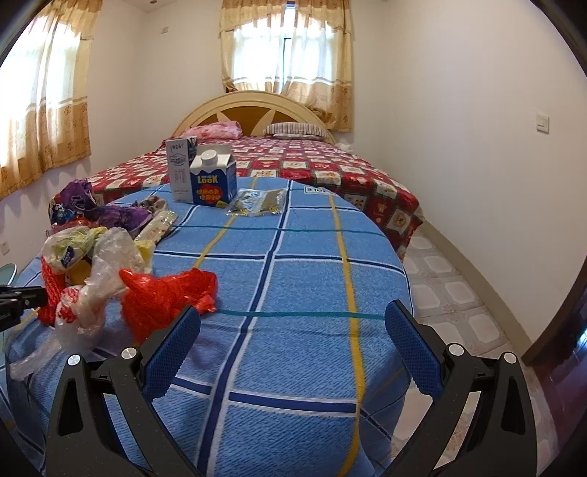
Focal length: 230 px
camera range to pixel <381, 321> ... 15.9 centimetres
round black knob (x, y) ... no round black knob in view
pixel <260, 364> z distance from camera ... 12.7 centimetres
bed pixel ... <312, 161>
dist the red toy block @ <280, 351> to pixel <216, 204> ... not in frame
